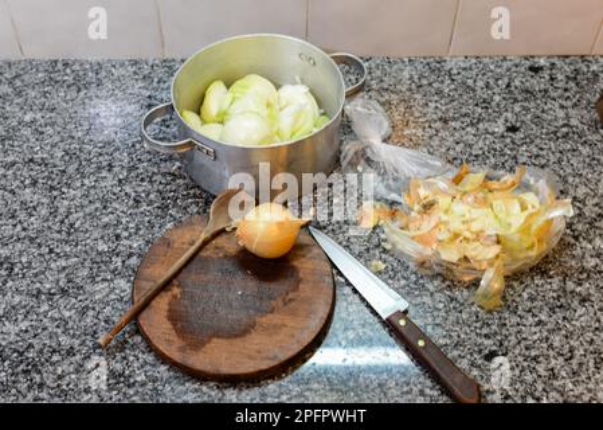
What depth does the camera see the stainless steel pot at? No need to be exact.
About 128 centimetres.

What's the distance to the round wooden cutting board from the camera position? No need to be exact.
About 109 centimetres.

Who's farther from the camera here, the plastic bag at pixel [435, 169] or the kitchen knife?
The plastic bag.

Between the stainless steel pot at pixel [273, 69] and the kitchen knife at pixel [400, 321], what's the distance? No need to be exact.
About 40 centimetres.

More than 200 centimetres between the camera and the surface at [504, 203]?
No.

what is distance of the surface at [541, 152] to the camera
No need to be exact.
About 128 centimetres.

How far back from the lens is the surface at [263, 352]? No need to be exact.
About 105 centimetres.

